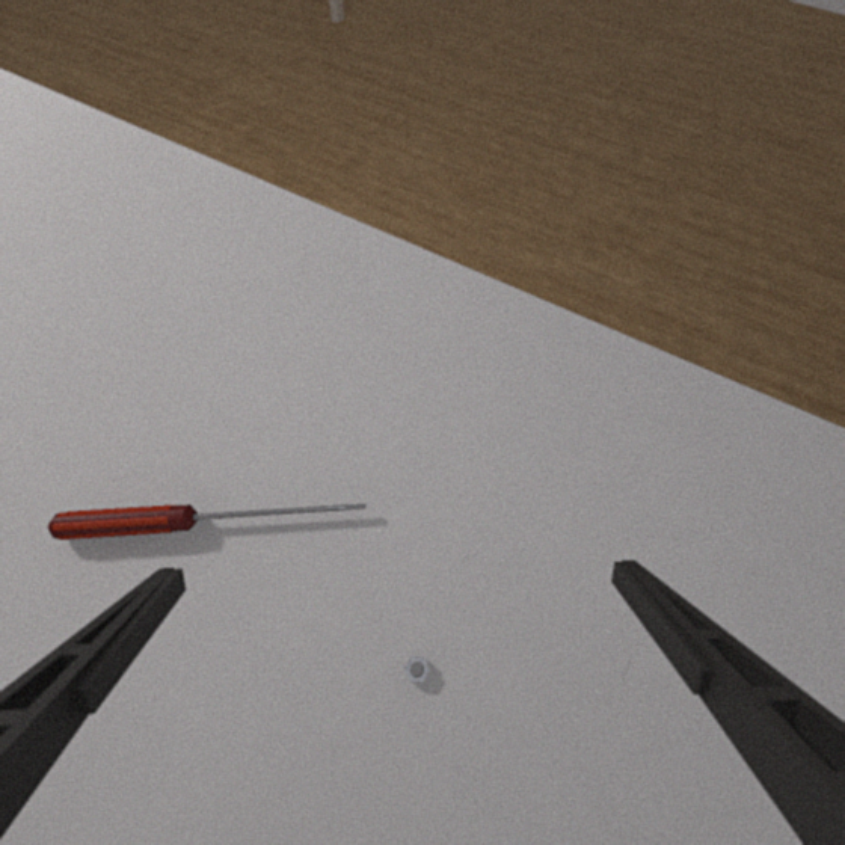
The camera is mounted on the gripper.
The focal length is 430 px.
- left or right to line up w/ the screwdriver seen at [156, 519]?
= left
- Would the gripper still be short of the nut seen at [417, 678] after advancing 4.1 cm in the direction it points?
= yes
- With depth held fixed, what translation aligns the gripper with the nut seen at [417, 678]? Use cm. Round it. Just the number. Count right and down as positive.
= [+0, +9]
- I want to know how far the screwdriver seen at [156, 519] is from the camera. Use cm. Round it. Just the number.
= 21
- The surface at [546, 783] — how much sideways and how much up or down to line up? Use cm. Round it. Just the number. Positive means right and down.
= [+6, +13]
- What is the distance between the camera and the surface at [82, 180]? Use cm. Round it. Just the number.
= 34
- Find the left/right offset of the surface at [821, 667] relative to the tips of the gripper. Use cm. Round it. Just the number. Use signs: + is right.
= +20
